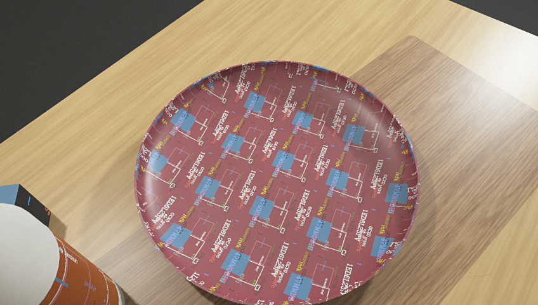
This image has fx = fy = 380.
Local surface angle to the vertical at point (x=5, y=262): 25 degrees
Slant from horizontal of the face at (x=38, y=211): 90 degrees
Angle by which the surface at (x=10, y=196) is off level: 0 degrees
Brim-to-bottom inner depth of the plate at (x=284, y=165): 2.6 cm
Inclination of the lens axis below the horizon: 57 degrees
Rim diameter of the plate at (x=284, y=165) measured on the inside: 23.7 cm
